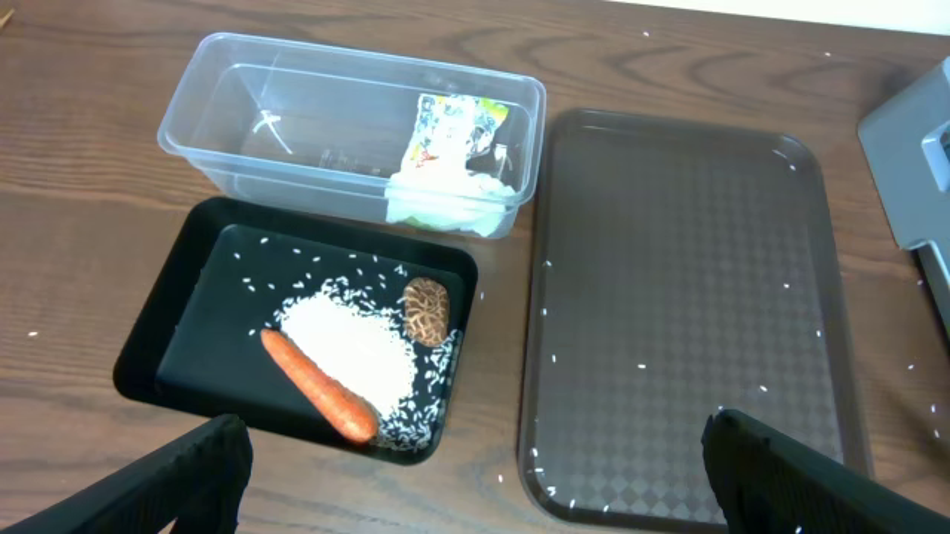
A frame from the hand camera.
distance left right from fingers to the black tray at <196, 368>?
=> left: 24.8 centimeters
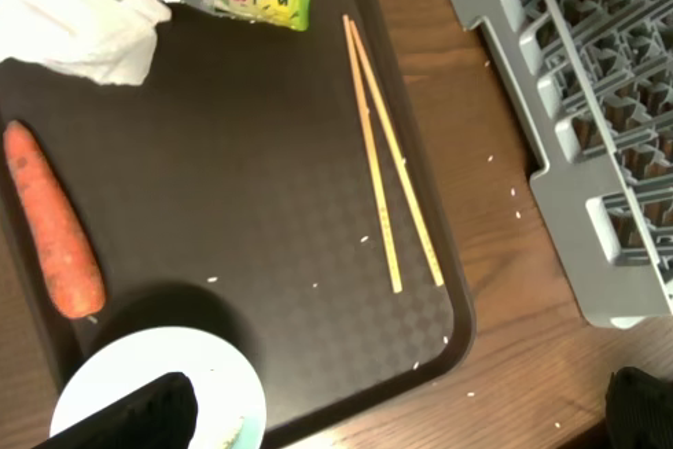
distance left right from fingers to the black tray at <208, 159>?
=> left: 14.7 centimeters
